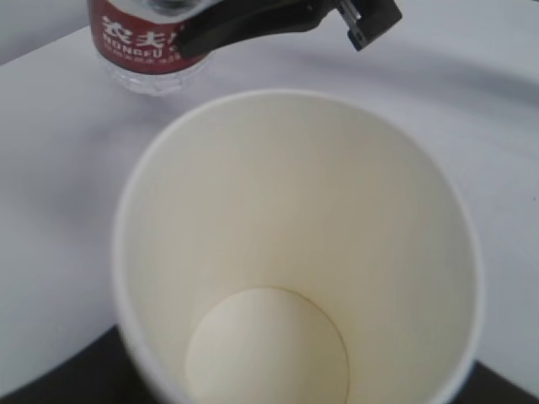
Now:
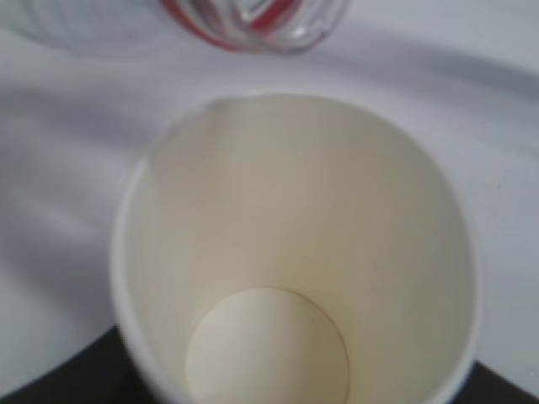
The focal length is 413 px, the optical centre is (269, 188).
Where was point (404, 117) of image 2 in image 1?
[441, 131]
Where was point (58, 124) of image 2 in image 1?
[118, 128]
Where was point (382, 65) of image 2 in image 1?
[418, 82]
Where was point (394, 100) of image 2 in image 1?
[430, 115]
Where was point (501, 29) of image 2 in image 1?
[532, 51]
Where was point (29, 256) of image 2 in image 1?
[97, 245]
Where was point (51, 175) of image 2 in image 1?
[114, 173]
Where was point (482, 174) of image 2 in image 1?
[519, 187]
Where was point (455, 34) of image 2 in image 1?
[487, 55]
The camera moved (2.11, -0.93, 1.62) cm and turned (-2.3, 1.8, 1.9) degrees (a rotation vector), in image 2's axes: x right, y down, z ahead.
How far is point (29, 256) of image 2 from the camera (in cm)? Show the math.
Same point in image 1: (97, 245)
Lens distortion: small
With the camera's turn undone = (97, 245) rotated by (2.3, -1.8, -1.9) degrees = (84, 235)
Shift in x = 84 − 29 = 55 px
Pixels from centre = 84 − 269 = -185 px
Depth = (focal length × move right − pixels from centre × move ahead) / shift = (413 × 2.11 − (-185) × 1.62) / 55 = (871.43 − (-299.7)) / 55 = 1171.13 / 55 = 21.3 cm
